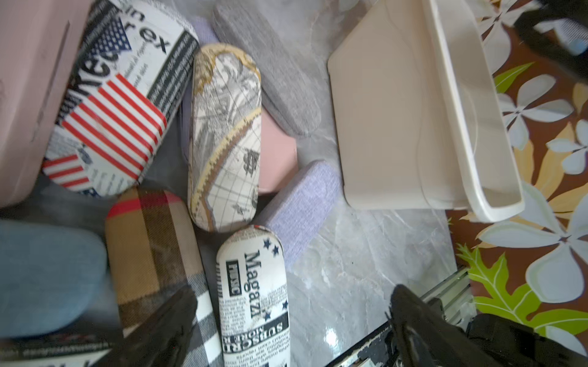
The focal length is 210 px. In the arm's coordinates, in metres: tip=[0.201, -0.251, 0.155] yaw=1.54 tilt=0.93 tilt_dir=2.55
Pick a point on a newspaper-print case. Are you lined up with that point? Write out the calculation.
Newspaper-print case: pixel (253, 295)
Where the gripper would land if lowered vertically: (229, 276)
Offset right in the image ≈ 0.020 m
Offset up in the image ≈ -0.015 m
Image right, in the arm's axes = (cos(yaw), sin(yaw)) = (cos(1.54), sin(1.54)) = (0.031, 1.000)
Image up, in the arm's axes = (-sin(yaw), cos(yaw)) = (-1.000, 0.031)
Move = offset right × image right + offset up × image up = 0.020 × (0.031, 1.000) + (-0.015) × (-1.000, 0.031) = (0.016, 0.020) m
New position = tip + move = (0.201, -0.251) + (0.016, 0.020) = (0.217, -0.231) m
Length of the move = √(0.016² + 0.020²) = 0.026 m
Lined up (within 0.02 m)? 0.026 ≥ 0.02, so no
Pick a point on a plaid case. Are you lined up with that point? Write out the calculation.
Plaid case: pixel (152, 248)
Where the gripper would land if lowered vertically: (229, 276)
Offset right in the image ≈ -0.053 m
Offset up in the image ≈ 0.019 m
Image right, in the arm's axes = (cos(yaw), sin(yaw)) = (cos(1.54), sin(1.54)) = (0.031, 1.000)
Image up, in the arm's axes = (-sin(yaw), cos(yaw)) = (-1.000, 0.031)
Move = offset right × image right + offset up × image up = -0.053 × (0.031, 1.000) + 0.019 × (-1.000, 0.031) = (-0.021, -0.052) m
New position = tip + move = (0.201, -0.251) + (-0.021, -0.052) = (0.180, -0.303) m
Length of the move = √((-0.021)² + (-0.052)²) = 0.056 m
Lined up (within 0.02 m)? 0.056 ≥ 0.02, so no
